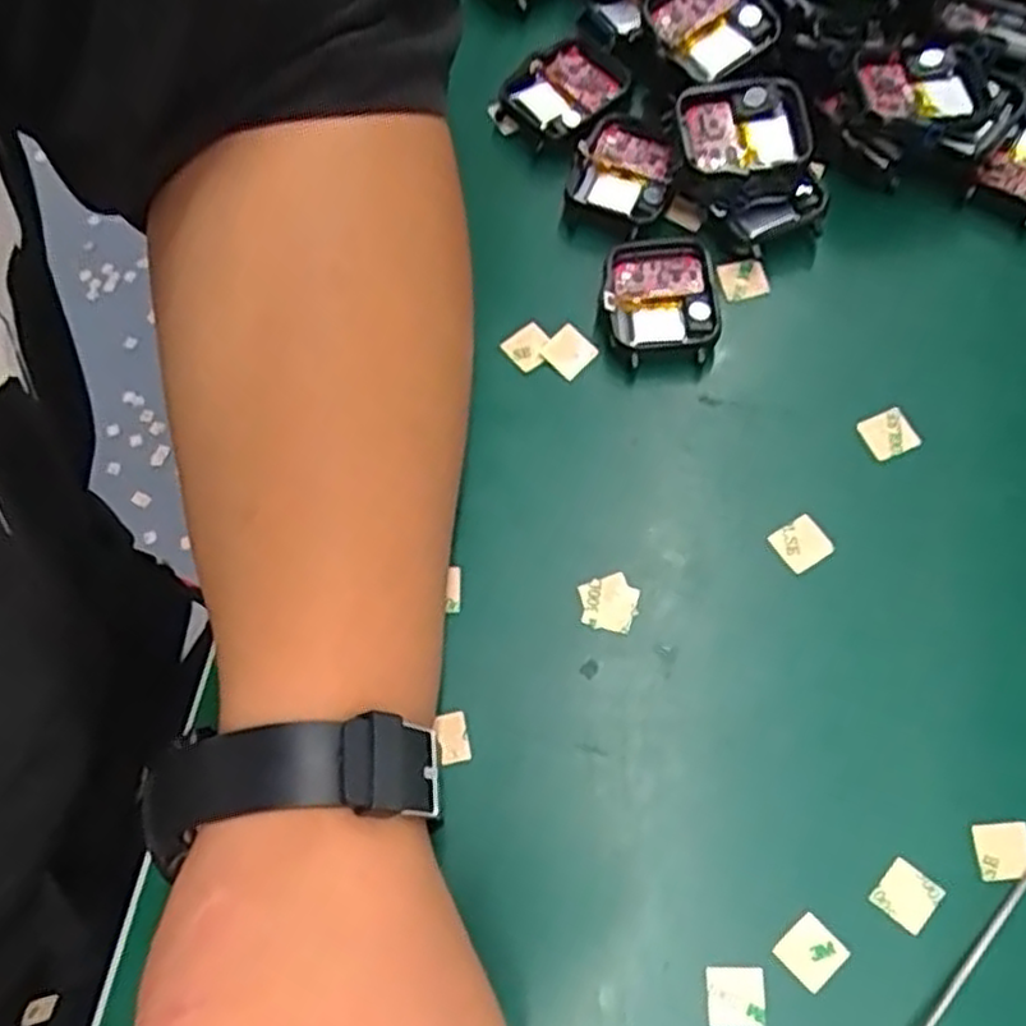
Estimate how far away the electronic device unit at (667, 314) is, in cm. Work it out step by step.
Endpoints: (632, 242), (632, 372)
Real span ≈ 4.4 cm
Span in the image = 372 − 242 = 130 px
Focal length ≈ 880 px
Depth = focal length × real span ÷ span in the image = 880 × 4.4 ÷ 130 = 29.8 cm
